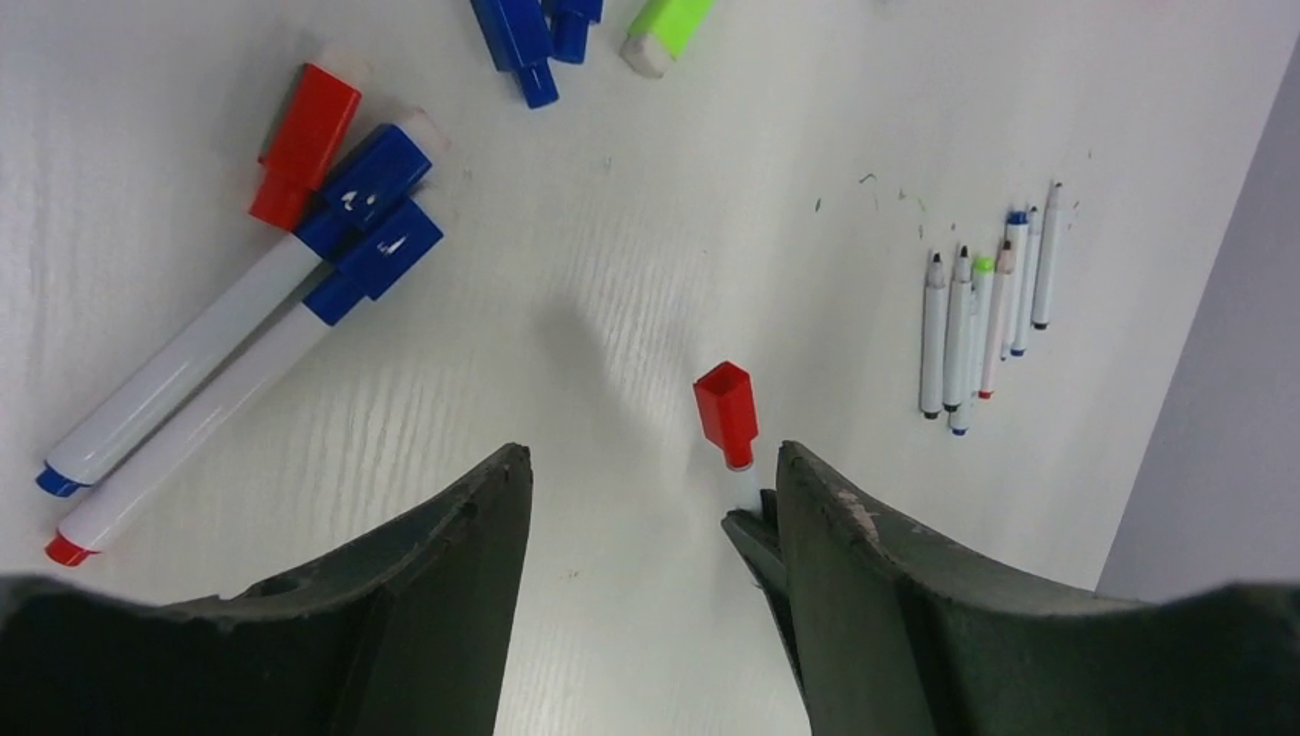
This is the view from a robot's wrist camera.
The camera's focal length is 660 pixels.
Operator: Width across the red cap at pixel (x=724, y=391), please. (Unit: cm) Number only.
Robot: 1.5
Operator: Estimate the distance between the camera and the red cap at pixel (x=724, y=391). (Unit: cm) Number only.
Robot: 18.3
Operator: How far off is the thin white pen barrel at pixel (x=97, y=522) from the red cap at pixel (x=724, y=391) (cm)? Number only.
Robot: 14.9
